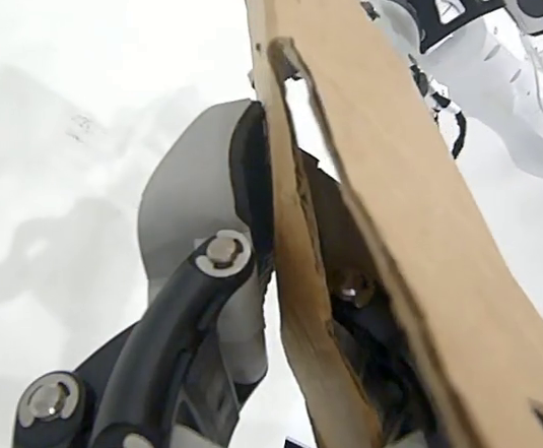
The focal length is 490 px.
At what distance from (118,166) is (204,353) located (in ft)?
1.066

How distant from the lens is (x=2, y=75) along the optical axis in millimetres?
339

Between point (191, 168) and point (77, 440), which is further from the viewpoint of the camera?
point (191, 168)

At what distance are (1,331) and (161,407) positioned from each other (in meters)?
0.266

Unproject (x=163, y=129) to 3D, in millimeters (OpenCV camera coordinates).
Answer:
(-96, -84, 434)

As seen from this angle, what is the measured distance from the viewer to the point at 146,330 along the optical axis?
0.083 metres

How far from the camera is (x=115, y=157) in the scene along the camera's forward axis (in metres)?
0.388

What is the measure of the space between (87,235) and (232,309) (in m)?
0.289

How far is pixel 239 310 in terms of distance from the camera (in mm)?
93

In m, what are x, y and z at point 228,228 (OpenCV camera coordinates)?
(-0.008, 0.001, 0.098)

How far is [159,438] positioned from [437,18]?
0.301 m

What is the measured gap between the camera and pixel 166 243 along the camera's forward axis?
0.101m

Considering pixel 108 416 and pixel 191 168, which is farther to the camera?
pixel 191 168

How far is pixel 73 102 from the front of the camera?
0.374 meters

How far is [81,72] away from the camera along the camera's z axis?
15.26 inches

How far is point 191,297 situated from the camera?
3.42 inches

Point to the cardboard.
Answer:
[399,236]
